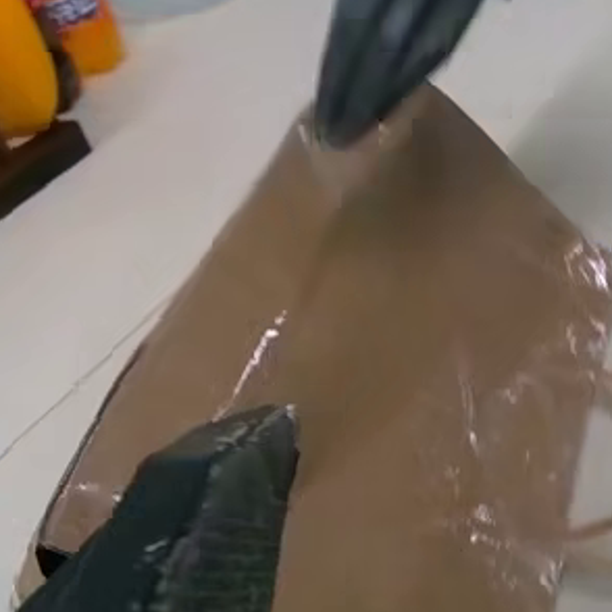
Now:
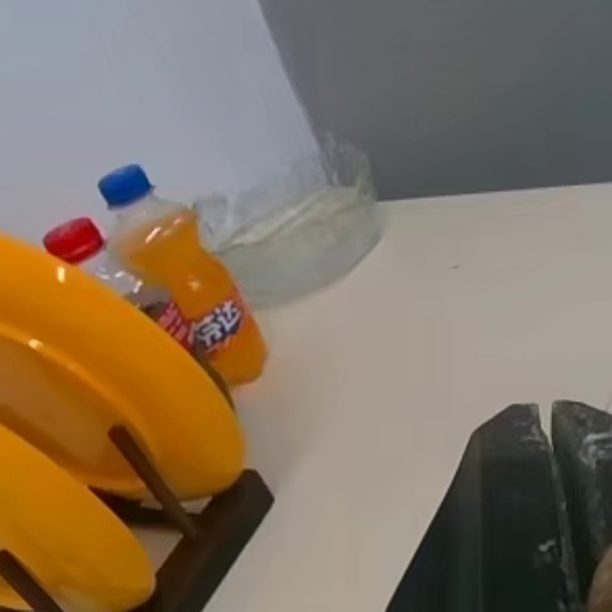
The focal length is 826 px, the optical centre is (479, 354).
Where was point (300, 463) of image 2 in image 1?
[124, 130]
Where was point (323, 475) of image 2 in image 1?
[137, 137]
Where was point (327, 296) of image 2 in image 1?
[195, 19]
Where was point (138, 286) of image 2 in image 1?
out of view
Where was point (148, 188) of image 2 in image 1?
out of view
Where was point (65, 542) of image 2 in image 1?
out of view
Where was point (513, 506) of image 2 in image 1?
on the gripper
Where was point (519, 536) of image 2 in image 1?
on the gripper
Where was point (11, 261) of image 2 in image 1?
out of view
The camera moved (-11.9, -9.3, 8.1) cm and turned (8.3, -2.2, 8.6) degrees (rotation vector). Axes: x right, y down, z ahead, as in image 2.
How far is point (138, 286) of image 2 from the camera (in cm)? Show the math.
Same point in image 1: out of view, so can't triangulate
Estimated depth ≈ 45.8 cm
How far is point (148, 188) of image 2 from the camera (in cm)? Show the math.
Same point in image 1: out of view, so can't triangulate
Estimated depth ≈ 47.0 cm
